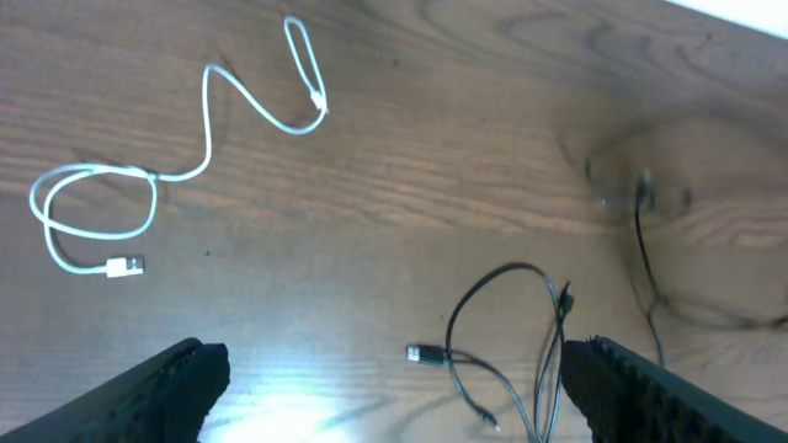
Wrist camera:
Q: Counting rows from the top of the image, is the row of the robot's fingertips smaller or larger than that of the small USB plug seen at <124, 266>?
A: larger
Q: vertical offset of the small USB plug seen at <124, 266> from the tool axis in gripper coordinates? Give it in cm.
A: 11.3 down
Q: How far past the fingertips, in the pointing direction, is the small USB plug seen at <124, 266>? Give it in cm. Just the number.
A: 21.8
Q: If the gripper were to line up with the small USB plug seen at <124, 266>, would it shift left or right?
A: left
